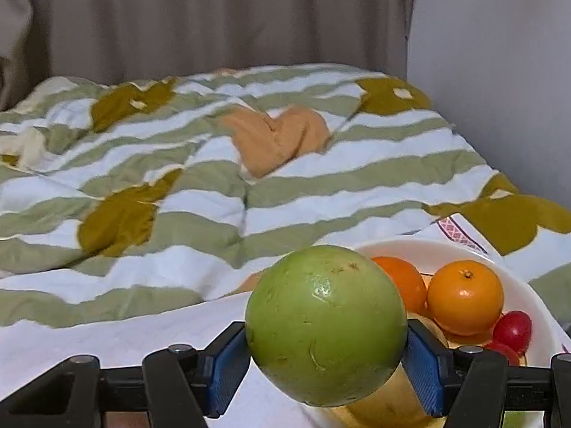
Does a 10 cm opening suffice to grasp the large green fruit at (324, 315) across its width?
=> yes
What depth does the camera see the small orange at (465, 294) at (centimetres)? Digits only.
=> 30.7
